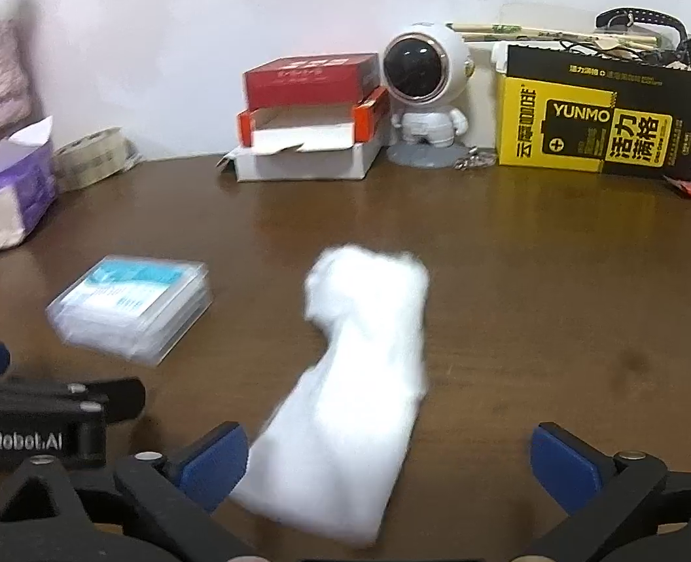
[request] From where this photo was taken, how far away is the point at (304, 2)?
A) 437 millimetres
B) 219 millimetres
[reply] A) 437 millimetres
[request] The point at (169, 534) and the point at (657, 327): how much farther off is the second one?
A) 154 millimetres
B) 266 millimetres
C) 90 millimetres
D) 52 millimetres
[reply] A) 154 millimetres
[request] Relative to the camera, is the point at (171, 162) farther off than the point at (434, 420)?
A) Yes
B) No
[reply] A) Yes
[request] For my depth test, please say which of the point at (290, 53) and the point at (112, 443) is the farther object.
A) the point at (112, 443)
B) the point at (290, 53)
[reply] B) the point at (290, 53)
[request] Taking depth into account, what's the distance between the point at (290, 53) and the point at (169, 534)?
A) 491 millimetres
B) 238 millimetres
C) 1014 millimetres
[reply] A) 491 millimetres
